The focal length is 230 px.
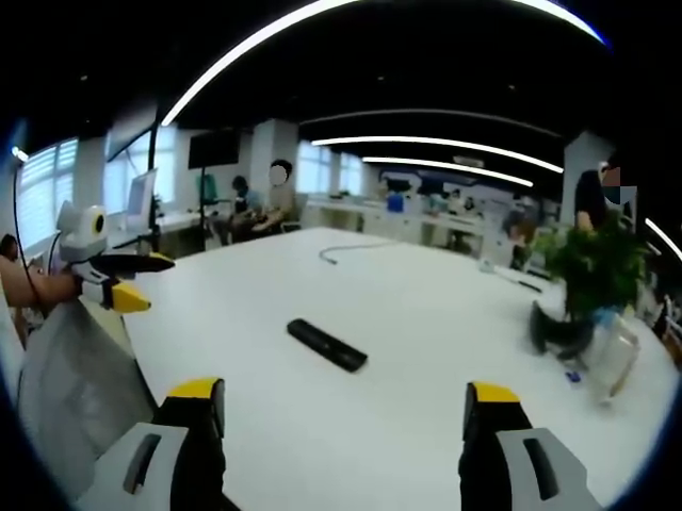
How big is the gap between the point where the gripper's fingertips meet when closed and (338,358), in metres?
0.193

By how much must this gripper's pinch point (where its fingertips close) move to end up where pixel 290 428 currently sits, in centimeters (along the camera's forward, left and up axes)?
(7.3, 6.8, -11.3)

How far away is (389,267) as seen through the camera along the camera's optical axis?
0.743 meters

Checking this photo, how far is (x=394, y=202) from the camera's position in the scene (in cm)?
332.3

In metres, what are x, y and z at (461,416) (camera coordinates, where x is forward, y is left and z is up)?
(0.213, -0.150, -0.179)

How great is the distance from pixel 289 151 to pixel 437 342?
4369 millimetres

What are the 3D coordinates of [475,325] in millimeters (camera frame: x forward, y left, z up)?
(419, -289, -110)

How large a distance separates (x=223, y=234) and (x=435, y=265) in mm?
2229

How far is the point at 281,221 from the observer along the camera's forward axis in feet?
7.861

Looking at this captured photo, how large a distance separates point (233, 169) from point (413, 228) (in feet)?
11.532

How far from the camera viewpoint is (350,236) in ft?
3.837

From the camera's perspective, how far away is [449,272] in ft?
2.441

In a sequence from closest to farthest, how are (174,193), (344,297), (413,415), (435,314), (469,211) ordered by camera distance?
(413,415)
(435,314)
(344,297)
(174,193)
(469,211)

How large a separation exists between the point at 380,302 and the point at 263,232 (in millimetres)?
2058

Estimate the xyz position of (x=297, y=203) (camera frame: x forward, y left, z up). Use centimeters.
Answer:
(255.5, 52.7, 84.2)

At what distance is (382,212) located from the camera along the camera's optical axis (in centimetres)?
304.1

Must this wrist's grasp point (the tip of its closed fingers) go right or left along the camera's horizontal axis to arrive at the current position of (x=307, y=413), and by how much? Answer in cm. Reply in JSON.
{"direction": "left", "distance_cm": 5.1}

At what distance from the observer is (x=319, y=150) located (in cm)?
515.9

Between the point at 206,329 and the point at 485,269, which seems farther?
the point at 485,269

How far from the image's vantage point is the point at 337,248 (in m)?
0.929

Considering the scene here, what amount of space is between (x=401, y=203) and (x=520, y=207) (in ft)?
6.379

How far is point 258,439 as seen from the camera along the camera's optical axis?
0.590ft

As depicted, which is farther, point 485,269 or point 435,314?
point 485,269

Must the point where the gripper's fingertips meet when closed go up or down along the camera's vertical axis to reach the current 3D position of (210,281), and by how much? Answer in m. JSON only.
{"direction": "up", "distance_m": 0.037}

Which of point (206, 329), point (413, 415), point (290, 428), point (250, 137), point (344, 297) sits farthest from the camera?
point (250, 137)

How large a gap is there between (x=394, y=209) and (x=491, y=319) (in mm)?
3153
